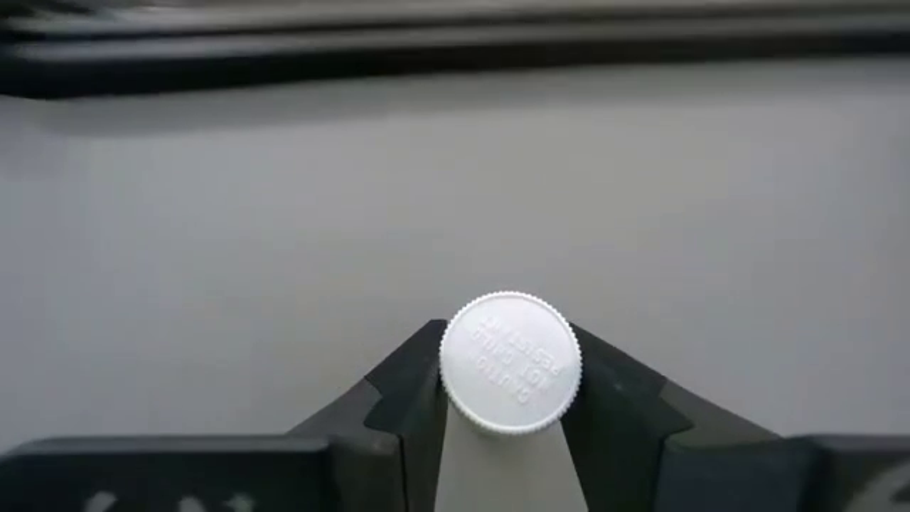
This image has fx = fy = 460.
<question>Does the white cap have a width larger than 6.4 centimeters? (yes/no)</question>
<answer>No.</answer>
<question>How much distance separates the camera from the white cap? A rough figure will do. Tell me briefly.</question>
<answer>The camera is 9 centimeters from the white cap.</answer>
